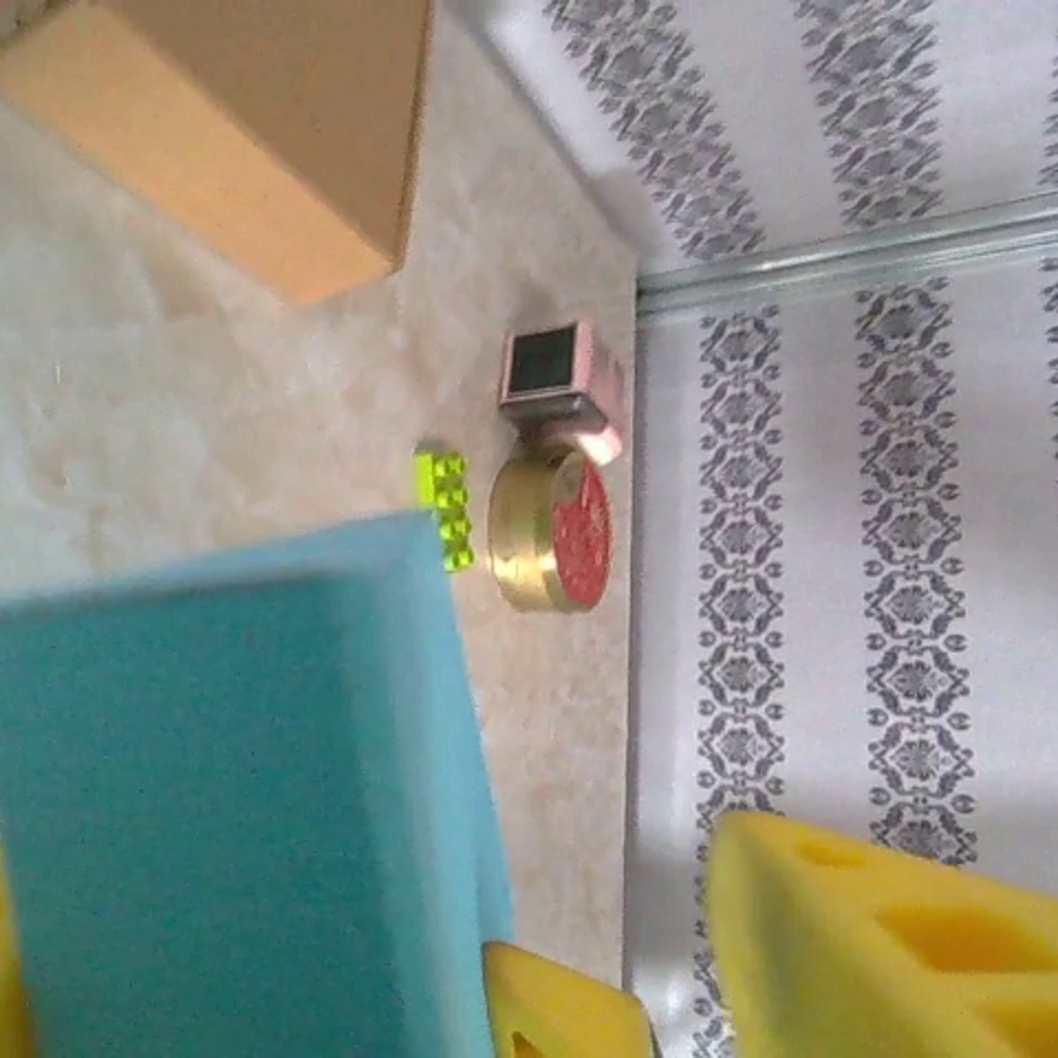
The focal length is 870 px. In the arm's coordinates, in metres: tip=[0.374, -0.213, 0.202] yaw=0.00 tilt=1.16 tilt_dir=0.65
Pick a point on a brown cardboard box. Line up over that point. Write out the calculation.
Brown cardboard box: at (261, 120)
Going straight down, the gripper lands: left of the picture
Offset right in the picture ≈ 0.110 m
Offset up in the picture ≈ 0.190 m
Picture right, in the arm's axes = (cos(yaw), sin(yaw)) = (cos(0.00), sin(0.00)) = (1.000, 0.000)
Picture up, in the arm's axes = (-sin(yaw), cos(yaw)) = (0.000, 1.000)
Move = offset right × picture right + offset up × picture up = 0.110 × (1.000, 0.000) + 0.190 × (0.000, 1.000) = (0.110, 0.190) m
New position = tip + move = (0.374, -0.213) + (0.110, 0.190) = (0.484, -0.023) m
Length of the move = √(0.110² + 0.190²) = 0.220 m
Already lined up (within 0.02 m)? 0.220 ≥ 0.02, so no
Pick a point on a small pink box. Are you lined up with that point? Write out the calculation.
Small pink box: at (560, 380)
Going straight down, the gripper lands: left of the picture
Offset right in the picture ≈ 0.372 m
Offset up in the picture ≈ 0.178 m
Picture right, in the arm's axes = (cos(yaw), sin(yaw)) = (cos(0.00), sin(0.00)) = (1.000, 0.000)
Picture up, in the arm's axes = (-sin(yaw), cos(yaw)) = (0.000, 1.000)
Move = offset right × picture right + offset up × picture up = 0.372 × (1.000, 0.000) + 0.178 × (0.000, 1.000) = (0.372, 0.178) m
New position = tip + move = (0.374, -0.213) + (0.372, 0.178) = (0.746, -0.035) m
Length of the move = √(0.372² + 0.178²) = 0.412 m
Lined up (within 0.02 m)? 0.412 ≥ 0.02, so no
